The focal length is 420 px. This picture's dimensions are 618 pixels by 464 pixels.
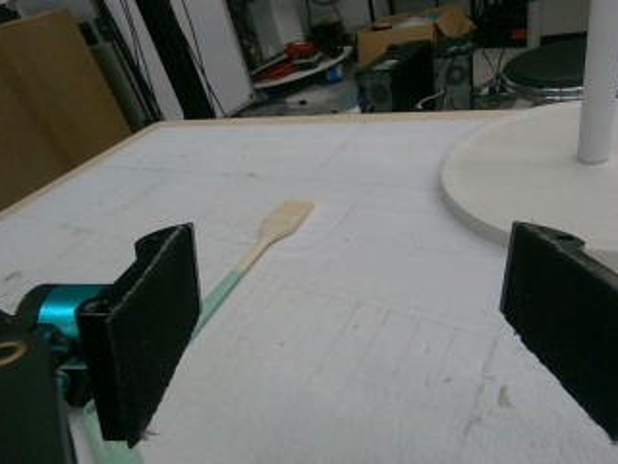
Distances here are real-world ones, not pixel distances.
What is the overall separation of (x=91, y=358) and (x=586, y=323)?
84mm

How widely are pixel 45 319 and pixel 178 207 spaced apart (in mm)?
369

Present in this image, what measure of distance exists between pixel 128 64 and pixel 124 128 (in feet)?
2.56

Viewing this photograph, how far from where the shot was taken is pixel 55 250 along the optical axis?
1.398ft

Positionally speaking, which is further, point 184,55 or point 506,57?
point 506,57

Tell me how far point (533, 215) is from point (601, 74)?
0.10 m

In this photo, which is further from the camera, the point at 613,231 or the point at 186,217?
the point at 186,217

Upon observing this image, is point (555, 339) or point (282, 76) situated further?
point (282, 76)

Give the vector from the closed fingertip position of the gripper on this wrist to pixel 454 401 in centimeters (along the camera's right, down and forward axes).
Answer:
(5.8, 7.0, 7.7)

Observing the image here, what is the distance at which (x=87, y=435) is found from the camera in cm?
22.6

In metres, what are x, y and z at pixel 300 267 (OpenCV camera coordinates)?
(-0.006, 0.025, 0.299)

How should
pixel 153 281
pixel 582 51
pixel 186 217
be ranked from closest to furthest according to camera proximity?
1. pixel 153 281
2. pixel 186 217
3. pixel 582 51

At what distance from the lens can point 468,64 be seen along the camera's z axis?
1.62 meters

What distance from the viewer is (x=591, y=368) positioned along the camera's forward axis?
7.4 cm

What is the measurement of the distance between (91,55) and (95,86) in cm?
22.0

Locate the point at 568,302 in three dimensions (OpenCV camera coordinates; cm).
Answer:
(4.9, 1.3, 7.9)

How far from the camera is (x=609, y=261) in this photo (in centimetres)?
22.7

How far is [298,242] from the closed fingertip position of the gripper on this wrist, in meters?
0.21

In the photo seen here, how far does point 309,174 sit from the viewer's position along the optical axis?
412 millimetres

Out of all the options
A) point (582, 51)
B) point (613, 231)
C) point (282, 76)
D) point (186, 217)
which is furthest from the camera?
point (282, 76)

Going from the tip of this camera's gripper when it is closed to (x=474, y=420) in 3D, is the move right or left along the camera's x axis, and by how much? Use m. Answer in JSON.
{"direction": "right", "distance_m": 0.063}

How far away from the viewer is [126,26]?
1.38 meters

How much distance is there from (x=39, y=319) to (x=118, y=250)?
341 millimetres

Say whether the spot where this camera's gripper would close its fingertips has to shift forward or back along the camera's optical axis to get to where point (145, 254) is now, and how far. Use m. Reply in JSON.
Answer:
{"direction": "back", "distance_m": 0.027}

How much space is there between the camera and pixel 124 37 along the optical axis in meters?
1.36

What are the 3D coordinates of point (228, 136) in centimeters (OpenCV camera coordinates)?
(-11.0, -13.1, 57.4)

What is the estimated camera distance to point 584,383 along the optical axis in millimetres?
76
